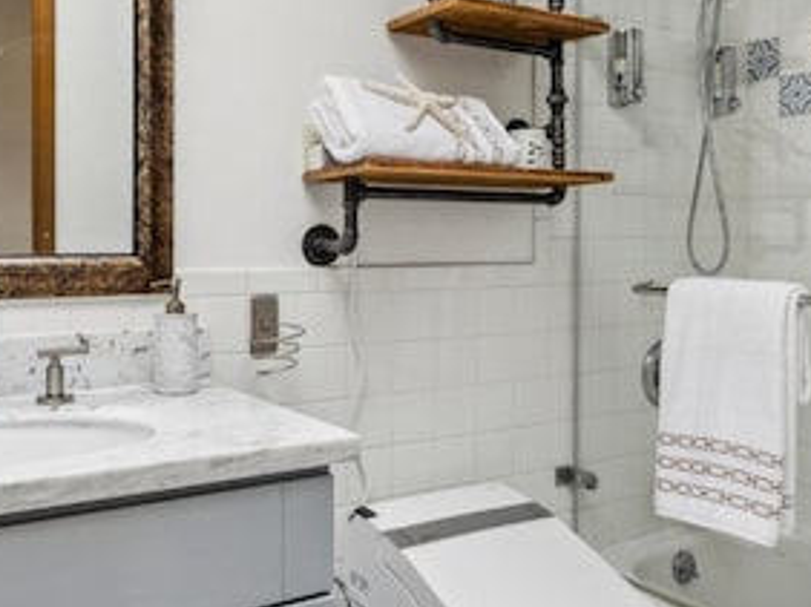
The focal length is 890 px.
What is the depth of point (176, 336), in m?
1.489
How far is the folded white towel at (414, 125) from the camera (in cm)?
167.7
